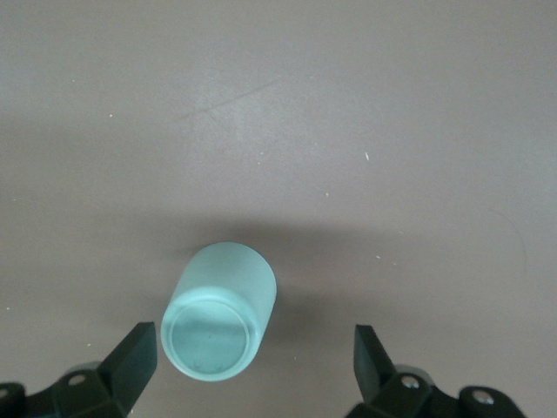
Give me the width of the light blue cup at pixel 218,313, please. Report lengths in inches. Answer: I'd say 2.3 inches.
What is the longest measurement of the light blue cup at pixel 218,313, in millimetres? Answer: Around 98 millimetres long.
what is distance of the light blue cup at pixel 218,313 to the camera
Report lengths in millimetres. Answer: Somewhere near 184 millimetres.
